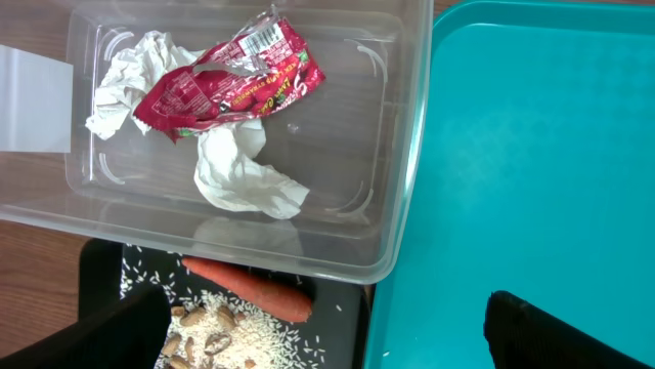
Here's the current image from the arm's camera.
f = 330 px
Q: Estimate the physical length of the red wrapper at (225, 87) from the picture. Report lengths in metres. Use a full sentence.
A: Lengthwise, the red wrapper at (225, 87) comes in at around 0.127 m.
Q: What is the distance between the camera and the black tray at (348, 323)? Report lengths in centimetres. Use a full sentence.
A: In this image, the depth of the black tray at (348, 323) is roughly 30.9 cm.
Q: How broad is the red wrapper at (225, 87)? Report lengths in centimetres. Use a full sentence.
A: A grasp on the red wrapper at (225, 87) requires a jaw opening of about 5.9 cm.
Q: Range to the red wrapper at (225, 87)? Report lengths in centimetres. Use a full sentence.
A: The range from the camera to the red wrapper at (225, 87) is 26.0 cm.
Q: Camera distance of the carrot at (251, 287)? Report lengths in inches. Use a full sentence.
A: Seen from the camera, the carrot at (251, 287) lies at a depth of 11.8 in.
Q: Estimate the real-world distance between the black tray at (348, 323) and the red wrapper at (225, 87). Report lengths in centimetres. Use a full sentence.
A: The black tray at (348, 323) and the red wrapper at (225, 87) sit about 23.3 cm from each other.
